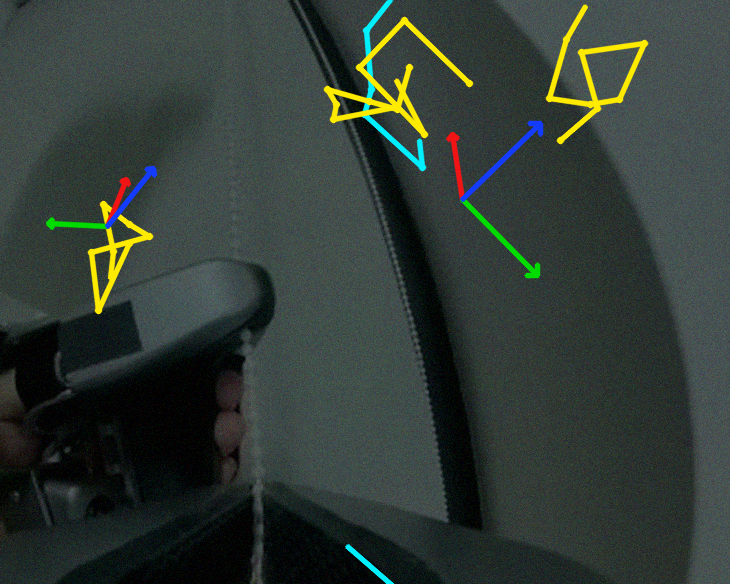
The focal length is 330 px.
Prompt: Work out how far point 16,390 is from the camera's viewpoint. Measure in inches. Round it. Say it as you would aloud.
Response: Three inches.

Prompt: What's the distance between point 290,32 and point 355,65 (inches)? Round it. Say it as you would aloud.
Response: Five inches.

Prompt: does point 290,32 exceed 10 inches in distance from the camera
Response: Yes.

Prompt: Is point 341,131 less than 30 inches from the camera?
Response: Yes.

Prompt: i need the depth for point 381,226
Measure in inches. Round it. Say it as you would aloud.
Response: Thirteen inches.

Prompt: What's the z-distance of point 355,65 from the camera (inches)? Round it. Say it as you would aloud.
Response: Fourteen inches.

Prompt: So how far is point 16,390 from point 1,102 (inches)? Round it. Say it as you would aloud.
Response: Thirty-four inches.

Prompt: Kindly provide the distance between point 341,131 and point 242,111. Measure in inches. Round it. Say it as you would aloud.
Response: Five inches.

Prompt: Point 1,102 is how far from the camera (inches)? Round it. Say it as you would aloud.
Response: Sixteen inches.

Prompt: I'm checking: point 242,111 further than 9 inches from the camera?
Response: Yes.

